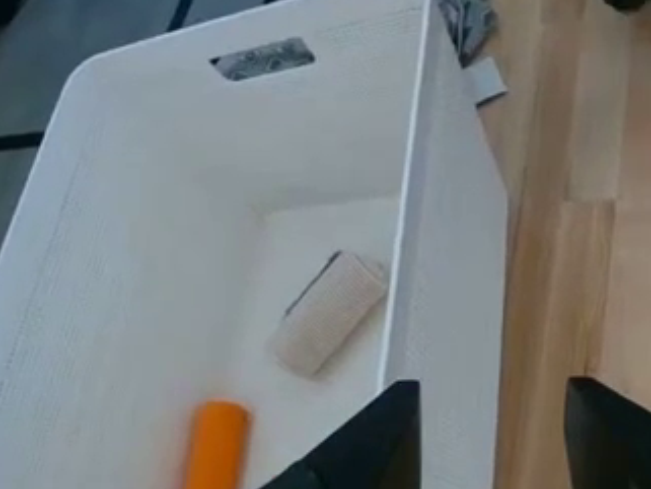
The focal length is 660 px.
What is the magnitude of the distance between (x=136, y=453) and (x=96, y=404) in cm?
5.4

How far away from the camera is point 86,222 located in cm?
53.3

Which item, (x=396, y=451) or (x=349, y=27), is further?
(x=349, y=27)

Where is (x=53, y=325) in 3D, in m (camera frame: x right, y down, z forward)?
(-0.187, 0.058, 0.493)

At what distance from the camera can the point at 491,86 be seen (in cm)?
60.6

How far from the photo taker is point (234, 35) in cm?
47.4

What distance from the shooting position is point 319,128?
21.41 inches

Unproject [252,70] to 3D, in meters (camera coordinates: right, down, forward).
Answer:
(-0.050, -0.125, 0.501)

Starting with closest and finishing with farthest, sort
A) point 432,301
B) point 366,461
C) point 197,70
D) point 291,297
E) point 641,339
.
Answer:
point 366,461
point 432,301
point 641,339
point 197,70
point 291,297

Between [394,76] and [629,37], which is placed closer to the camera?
[394,76]

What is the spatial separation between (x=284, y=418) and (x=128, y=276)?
0.170m

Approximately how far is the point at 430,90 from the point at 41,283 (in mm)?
307

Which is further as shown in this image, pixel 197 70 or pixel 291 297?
pixel 291 297

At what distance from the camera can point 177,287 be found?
597mm

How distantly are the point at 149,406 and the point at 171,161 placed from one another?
209 mm

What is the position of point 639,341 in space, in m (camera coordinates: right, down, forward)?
(0.221, 0.068, 0.431)

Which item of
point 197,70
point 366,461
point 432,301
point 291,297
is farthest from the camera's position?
point 291,297

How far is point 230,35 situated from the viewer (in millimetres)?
475

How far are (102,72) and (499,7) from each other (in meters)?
0.373

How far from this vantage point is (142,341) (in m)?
0.556

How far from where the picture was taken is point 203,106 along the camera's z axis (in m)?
0.547

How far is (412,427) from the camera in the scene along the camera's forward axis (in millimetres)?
91

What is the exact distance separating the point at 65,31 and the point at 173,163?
9.058 ft
